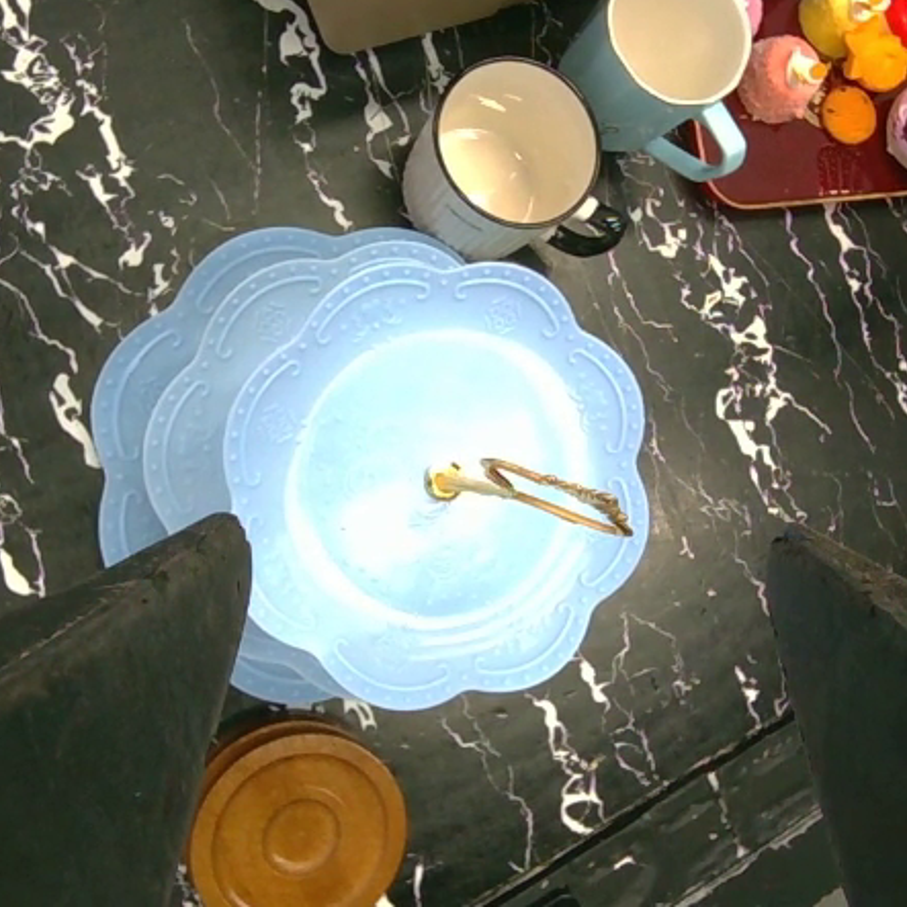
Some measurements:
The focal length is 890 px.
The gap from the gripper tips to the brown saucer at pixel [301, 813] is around 37.8 cm.
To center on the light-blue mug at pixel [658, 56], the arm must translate right.
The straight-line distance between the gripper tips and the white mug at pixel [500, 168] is 32.6 cm.
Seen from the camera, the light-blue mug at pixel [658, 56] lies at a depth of 45.7 cm.
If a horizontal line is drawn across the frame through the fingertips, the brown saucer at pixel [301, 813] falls below it.
